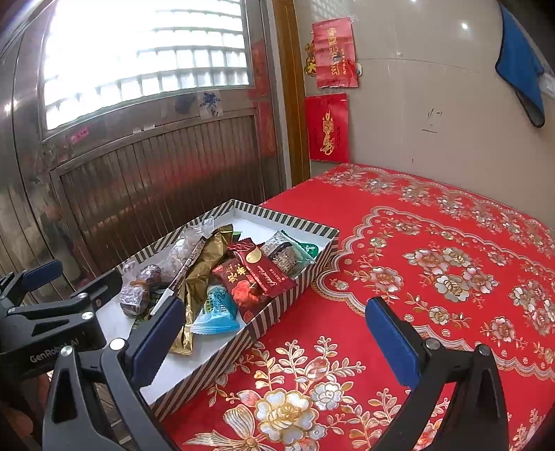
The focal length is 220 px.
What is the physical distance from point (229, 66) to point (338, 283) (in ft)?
2.187

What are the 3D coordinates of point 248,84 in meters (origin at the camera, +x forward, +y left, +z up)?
(0.597, 0.093, 0.463)

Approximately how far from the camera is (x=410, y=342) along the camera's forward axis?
63mm

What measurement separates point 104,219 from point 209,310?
40.2cm

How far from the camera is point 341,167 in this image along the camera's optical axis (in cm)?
67.8

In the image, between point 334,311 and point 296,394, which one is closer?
point 296,394

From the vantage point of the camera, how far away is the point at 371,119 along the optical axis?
61.7 cm

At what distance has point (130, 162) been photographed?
410 mm

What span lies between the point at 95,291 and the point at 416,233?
0.431 m

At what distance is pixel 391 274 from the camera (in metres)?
0.253

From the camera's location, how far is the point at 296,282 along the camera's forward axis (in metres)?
0.222

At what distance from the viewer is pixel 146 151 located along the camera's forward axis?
434 millimetres

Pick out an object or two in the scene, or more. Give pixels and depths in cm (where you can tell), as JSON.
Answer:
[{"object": "blue packet", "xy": [218, 311], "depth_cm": 20.0}, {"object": "long gold packet", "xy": [202, 274], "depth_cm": 23.9}, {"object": "teal packet", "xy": [289, 255], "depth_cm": 23.7}, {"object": "blue cloth", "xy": [523, 71]}, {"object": "red floral tablecloth", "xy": [435, 264], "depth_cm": 25.5}, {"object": "striped cardboard box", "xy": [267, 318], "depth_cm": 19.7}]

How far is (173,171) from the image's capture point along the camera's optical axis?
0.509 meters

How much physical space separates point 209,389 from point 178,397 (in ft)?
0.111

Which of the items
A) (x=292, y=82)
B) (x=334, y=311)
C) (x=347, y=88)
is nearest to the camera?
(x=334, y=311)

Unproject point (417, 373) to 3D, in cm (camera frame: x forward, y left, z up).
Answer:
(5.1, -5.0, -5.1)

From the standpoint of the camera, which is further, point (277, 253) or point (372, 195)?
point (372, 195)
